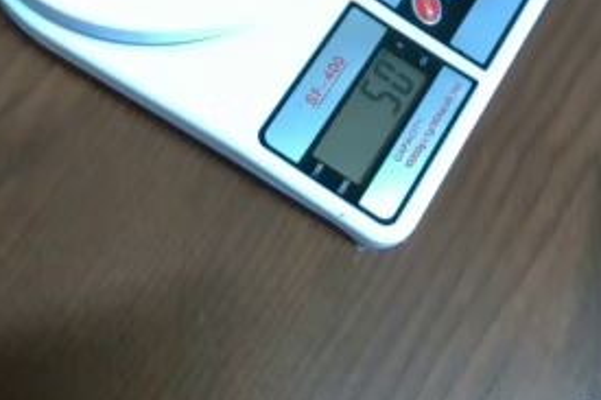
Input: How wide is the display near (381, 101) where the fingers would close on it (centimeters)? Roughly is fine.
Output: 2 cm
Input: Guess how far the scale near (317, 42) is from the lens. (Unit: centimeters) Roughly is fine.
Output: 25 cm
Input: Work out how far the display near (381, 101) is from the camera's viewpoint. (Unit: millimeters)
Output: 251 mm
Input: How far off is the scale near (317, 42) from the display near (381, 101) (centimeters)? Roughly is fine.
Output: 3 cm
